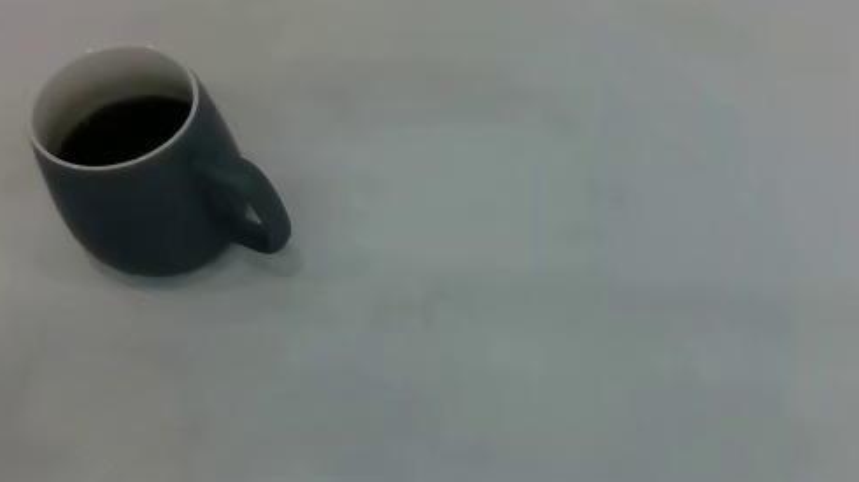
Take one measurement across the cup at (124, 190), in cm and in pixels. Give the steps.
True size ≈ 9.3 cm
Edge pixels: (69, 229), (224, 122)
Size in the image = √((224 − 69)² + (229 − 122)²) = 188 px
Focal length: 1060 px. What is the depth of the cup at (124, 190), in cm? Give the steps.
Depth = focal length × true size / size in the image = 1060 × 9.3 / 188 = 52.4 cm
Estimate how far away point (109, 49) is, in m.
0.527
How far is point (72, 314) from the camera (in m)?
0.552
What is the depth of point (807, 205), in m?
0.583
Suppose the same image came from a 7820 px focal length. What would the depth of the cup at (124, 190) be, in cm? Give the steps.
Depth = focal length × true size / size in the image = 7820 × 9.3 / 188 = 386.8 cm
